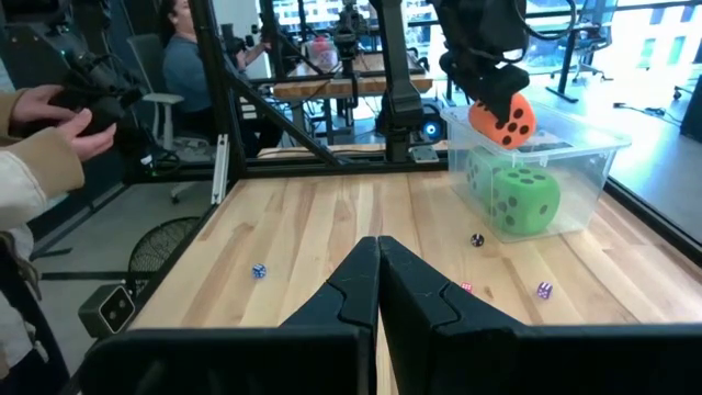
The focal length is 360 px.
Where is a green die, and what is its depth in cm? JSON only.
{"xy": [524, 187], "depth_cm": 48.3}
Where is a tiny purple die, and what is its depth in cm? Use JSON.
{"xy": [544, 290], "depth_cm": 43.0}
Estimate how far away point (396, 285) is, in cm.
8.2
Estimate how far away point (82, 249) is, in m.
2.103
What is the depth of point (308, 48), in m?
2.012
